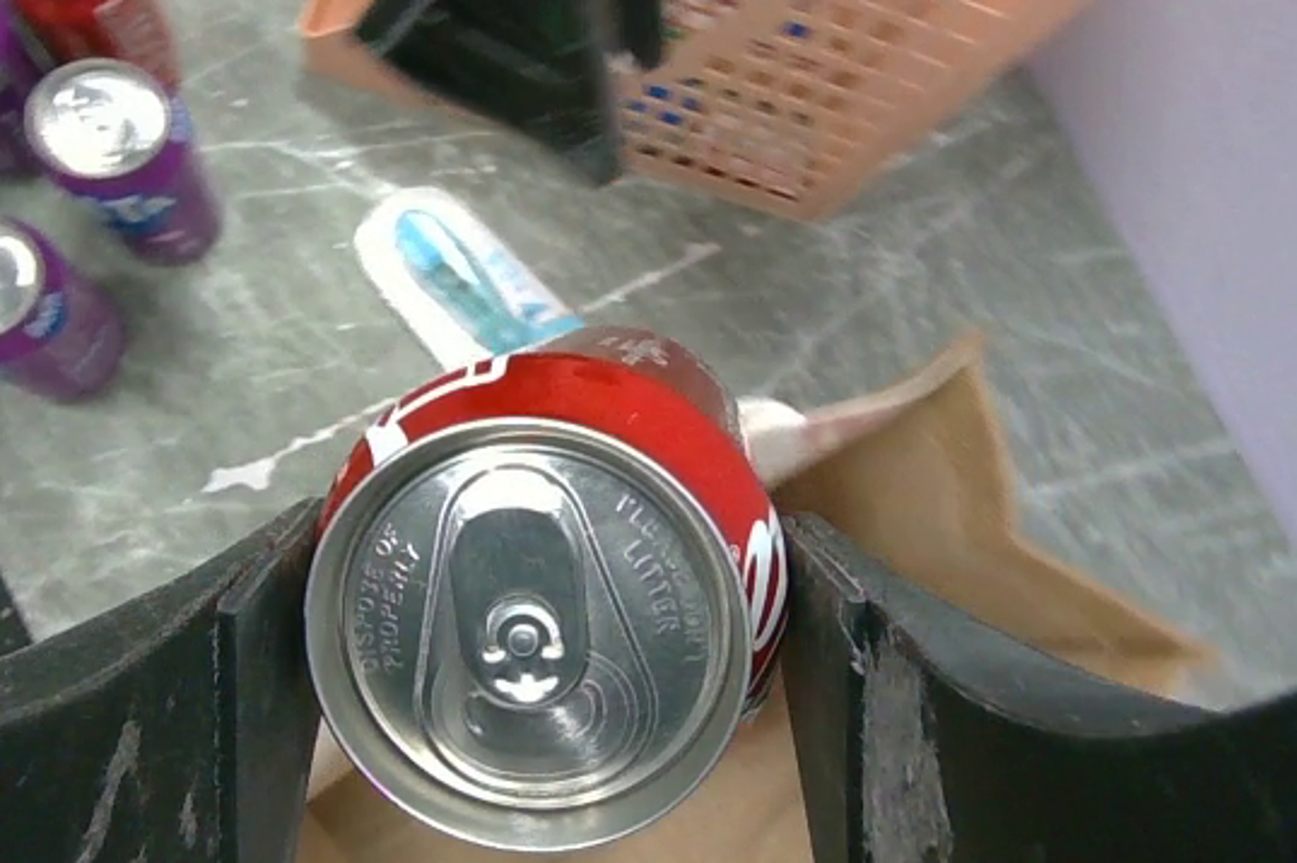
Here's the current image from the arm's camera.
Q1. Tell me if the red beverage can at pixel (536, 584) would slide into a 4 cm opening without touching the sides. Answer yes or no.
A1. no

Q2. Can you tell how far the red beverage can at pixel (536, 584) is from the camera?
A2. 4 in

